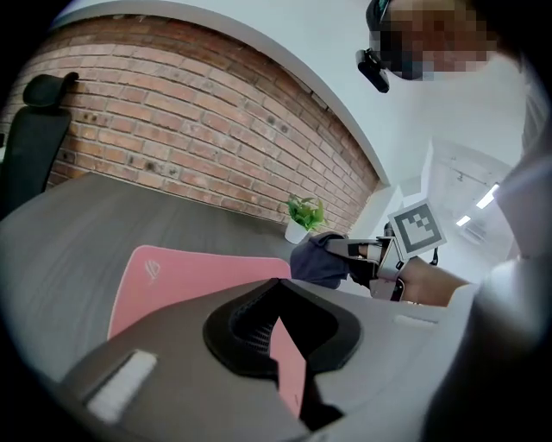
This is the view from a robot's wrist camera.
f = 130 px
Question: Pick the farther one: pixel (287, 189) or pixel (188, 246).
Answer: pixel (287, 189)

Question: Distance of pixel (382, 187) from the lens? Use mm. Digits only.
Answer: 1024

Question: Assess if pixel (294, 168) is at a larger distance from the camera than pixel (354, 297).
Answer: Yes

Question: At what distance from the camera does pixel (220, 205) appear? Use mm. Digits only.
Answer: 560

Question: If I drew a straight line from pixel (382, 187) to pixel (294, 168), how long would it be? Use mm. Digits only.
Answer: 991

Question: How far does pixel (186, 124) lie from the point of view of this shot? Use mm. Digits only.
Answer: 361

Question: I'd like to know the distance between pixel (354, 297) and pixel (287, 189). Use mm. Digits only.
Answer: 641

